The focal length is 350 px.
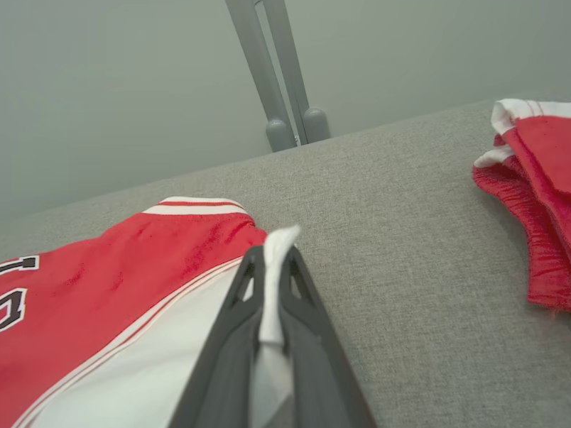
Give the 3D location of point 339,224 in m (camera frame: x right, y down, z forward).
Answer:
(0.035, 0.007, 0.239)

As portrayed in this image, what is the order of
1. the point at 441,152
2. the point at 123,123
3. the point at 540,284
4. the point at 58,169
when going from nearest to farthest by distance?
the point at 540,284 → the point at 441,152 → the point at 123,123 → the point at 58,169

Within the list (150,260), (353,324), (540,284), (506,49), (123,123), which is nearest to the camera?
(540,284)

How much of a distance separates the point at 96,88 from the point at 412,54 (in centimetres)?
51.4

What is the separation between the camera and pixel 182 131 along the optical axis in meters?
0.637

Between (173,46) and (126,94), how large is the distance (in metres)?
0.123

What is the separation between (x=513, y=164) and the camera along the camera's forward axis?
0.628 ft

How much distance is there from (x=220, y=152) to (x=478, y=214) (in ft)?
1.731

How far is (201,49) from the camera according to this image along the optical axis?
540mm

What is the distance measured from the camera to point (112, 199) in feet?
1.186

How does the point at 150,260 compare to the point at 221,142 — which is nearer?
the point at 150,260

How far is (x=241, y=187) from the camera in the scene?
1.009 ft

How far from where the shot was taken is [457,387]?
0.499 ft

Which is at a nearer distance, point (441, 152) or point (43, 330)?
point (43, 330)

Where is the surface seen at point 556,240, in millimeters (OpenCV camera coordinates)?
(118, 12, 160)

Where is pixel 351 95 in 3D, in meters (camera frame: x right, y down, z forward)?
(0.108, -0.199, 0.607)

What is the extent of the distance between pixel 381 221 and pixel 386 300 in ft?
0.195

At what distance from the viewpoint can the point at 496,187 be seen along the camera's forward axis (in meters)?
0.203

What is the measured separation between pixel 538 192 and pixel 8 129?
0.798m

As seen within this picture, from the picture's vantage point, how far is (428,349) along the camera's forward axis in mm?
166

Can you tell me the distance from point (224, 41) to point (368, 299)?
482 mm

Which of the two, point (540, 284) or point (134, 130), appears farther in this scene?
point (134, 130)

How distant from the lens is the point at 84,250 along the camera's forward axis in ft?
0.702
